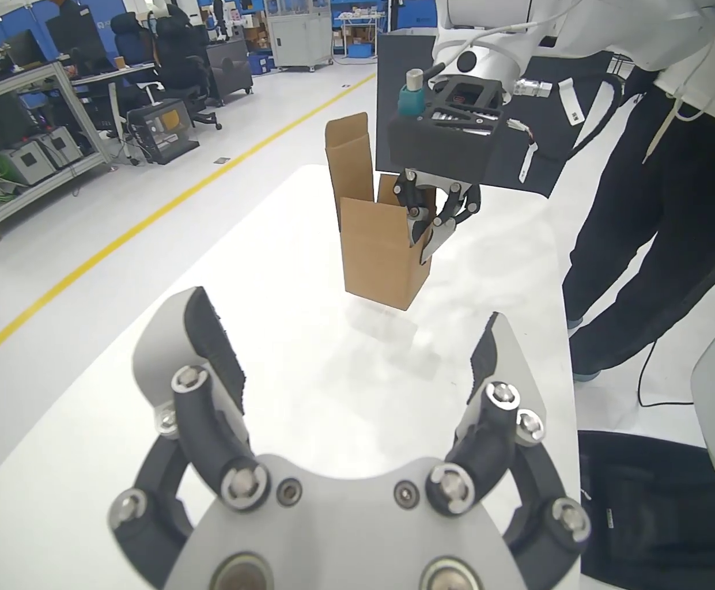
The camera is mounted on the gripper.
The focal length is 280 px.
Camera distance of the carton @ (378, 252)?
288 mm
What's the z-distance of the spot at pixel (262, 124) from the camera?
2992 mm
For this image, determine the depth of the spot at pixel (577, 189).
1970 mm
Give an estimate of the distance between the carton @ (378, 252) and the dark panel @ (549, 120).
1054 mm
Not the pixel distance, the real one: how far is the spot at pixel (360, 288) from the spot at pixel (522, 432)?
259 mm
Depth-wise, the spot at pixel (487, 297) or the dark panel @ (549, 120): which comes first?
The spot at pixel (487, 297)
